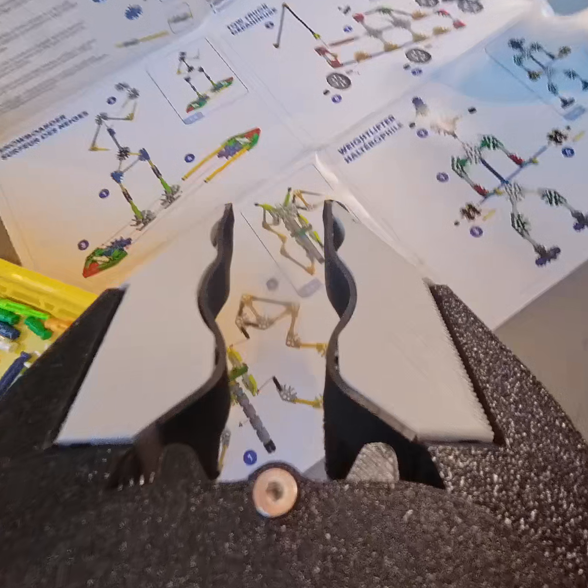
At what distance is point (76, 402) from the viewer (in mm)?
70

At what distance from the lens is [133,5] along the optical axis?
0.773 feet

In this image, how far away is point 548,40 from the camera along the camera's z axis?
0.240 metres

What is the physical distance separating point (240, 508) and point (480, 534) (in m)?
0.031

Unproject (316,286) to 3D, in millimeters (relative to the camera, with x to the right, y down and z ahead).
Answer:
(12, -7, 217)

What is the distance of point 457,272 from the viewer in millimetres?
211

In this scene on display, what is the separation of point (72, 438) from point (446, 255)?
197 mm

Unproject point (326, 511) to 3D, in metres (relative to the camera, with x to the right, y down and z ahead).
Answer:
(0.004, 0.028, 0.054)

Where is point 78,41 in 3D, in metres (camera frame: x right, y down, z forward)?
(-0.144, -0.172, 0.235)

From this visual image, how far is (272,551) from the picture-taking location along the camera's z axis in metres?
0.051

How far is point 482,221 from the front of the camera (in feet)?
0.710

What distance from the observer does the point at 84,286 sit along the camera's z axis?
229 mm

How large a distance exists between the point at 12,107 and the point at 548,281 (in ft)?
1.144

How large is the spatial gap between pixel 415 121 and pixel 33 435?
0.818ft

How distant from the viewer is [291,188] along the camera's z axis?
23.3 centimetres

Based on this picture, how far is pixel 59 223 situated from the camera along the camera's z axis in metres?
0.240
